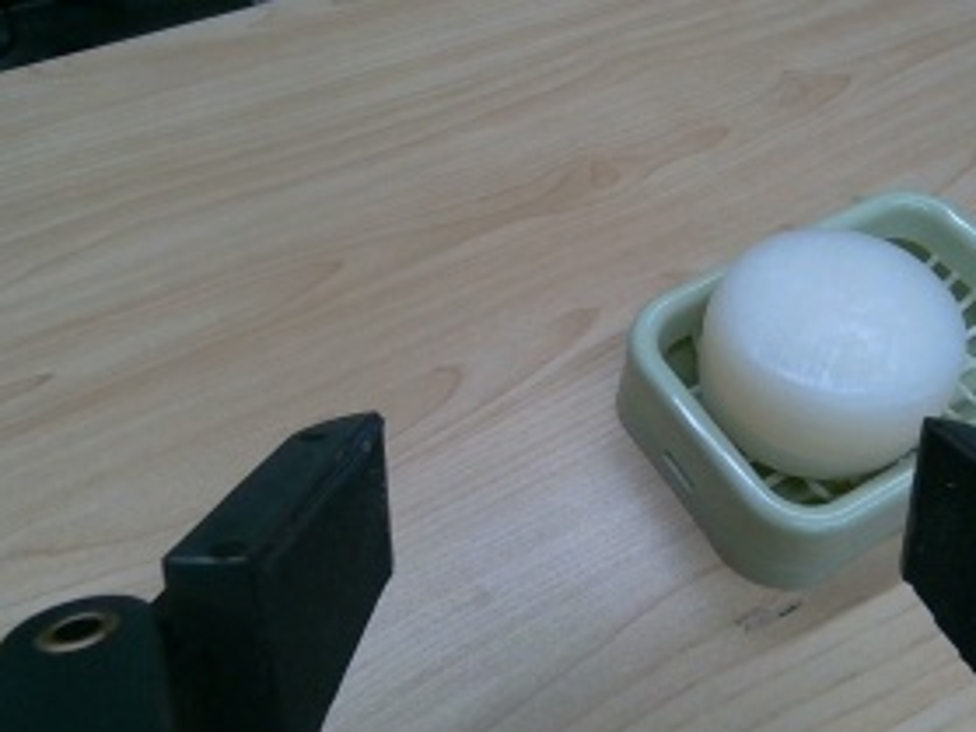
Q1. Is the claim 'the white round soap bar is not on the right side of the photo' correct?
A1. no

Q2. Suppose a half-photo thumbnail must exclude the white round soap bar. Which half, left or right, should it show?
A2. left

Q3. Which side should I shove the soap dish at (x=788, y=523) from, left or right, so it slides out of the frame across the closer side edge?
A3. left

